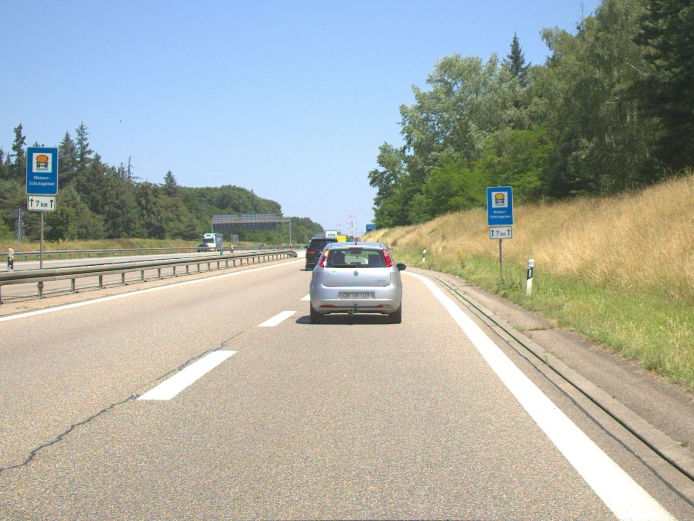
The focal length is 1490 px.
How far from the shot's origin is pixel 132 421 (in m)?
12.5

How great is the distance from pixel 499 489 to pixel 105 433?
382 cm

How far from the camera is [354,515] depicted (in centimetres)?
825

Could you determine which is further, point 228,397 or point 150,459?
point 228,397

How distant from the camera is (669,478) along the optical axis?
9.57 metres

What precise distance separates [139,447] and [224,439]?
2.34 ft

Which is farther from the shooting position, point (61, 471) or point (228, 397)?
point (228, 397)

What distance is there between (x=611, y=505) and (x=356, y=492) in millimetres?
1527

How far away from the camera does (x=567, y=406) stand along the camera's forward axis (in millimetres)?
13638

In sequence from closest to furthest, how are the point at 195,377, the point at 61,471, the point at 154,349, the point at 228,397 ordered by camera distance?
the point at 61,471 < the point at 228,397 < the point at 195,377 < the point at 154,349

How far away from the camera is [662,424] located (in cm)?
1213

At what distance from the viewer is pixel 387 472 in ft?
32.0

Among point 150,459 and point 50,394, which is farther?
point 50,394

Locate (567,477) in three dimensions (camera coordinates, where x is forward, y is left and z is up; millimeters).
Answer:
(9590, -1429, -1391)

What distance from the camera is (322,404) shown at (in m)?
13.7

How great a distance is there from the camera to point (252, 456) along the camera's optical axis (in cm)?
1046

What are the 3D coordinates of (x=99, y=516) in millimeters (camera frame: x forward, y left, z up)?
(8374, 1386, -1426)

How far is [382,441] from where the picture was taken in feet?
36.9

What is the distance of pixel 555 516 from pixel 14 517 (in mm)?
3012

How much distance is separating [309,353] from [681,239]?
1641cm

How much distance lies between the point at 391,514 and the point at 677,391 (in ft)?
22.1

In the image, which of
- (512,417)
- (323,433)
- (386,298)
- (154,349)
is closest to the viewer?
(323,433)

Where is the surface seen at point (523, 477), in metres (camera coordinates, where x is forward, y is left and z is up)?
(9.54, -1.13, -1.38)
